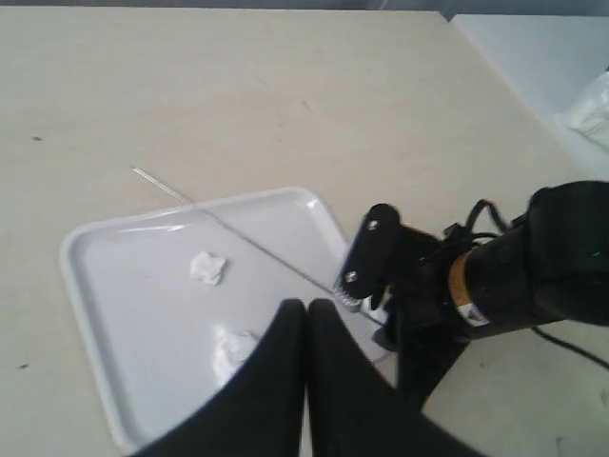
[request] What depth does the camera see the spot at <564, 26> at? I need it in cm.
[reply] 111.0
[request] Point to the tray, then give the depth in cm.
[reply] <113, 305>, 37.8 cm
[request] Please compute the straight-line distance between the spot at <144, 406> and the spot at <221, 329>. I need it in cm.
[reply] 8.2
